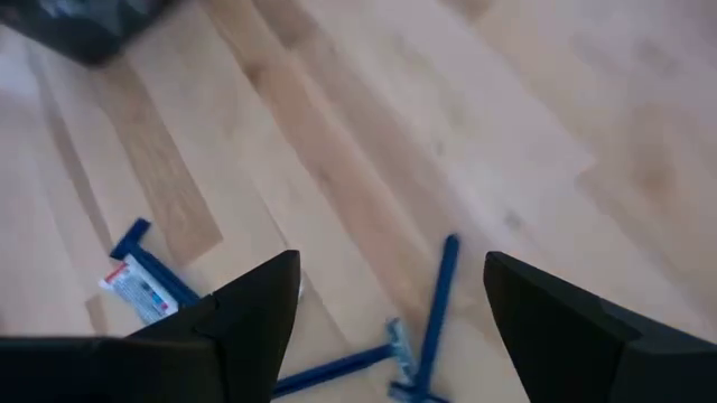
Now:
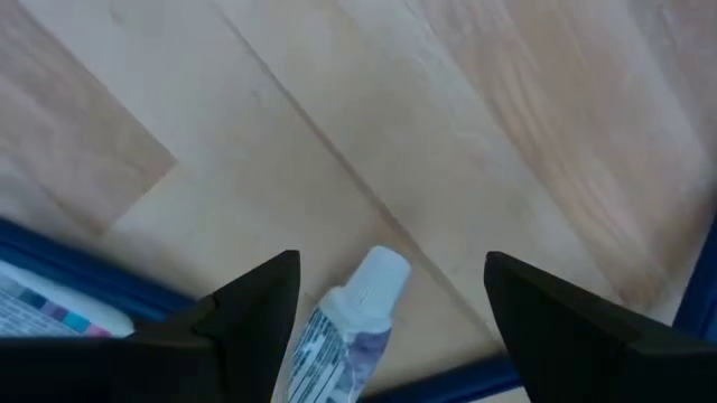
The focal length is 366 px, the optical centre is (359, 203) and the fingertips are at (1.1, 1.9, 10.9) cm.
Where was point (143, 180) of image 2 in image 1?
[207, 245]
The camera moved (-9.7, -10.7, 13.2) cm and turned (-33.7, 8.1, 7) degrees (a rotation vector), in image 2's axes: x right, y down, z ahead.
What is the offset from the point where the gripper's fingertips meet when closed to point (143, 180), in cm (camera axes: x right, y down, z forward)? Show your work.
Same point in image 1: (207, 245)
Lens distortion: small
Corrected for the turn = (207, 245) rotated by (33.7, -8.1, -7) degrees = (114, 37)
Shift in y = 37 - 180 = -143 px
Pixels from centre = 37 - 203 = -166 px
Depth = (focal length * move down - pixels from centre * move ahead) / shift = (366 * (-10.7) - (-166) * 13.2) / (-143) = (-3916.2 - (-2191.2)) / (-143) = -1725 / (-143) = 12.1 cm
Right of the camera = (x - centre x) * depth / focal length = (143 - 359) * 12.1 / 366 = -7.1 cm
Down from the camera = (y - centre y) * depth / focal length = (180 - 203) * 12.1 / 366 = -0.8 cm
From the fingertips = (right, down, depth) - fingertips = (-7.1, -0.8, 12.1) - (1.1, 1.9, 10.9) = (-8.2, -2.7, 1.2) cm
Between the fingers? no
